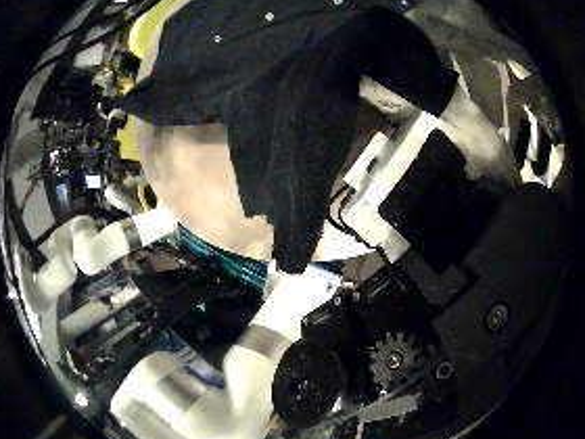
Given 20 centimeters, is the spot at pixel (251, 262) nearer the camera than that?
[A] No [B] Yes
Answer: [A] No
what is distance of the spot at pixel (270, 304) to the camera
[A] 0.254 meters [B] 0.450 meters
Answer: [A] 0.254 meters
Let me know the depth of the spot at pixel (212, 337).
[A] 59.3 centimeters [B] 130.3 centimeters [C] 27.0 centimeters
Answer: [C] 27.0 centimeters
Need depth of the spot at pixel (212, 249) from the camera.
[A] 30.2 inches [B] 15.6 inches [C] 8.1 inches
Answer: [B] 15.6 inches
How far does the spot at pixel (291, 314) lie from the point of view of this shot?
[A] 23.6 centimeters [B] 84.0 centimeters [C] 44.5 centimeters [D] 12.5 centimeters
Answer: [A] 23.6 centimeters
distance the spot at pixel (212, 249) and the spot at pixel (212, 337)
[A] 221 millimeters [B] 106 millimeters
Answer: [A] 221 millimeters
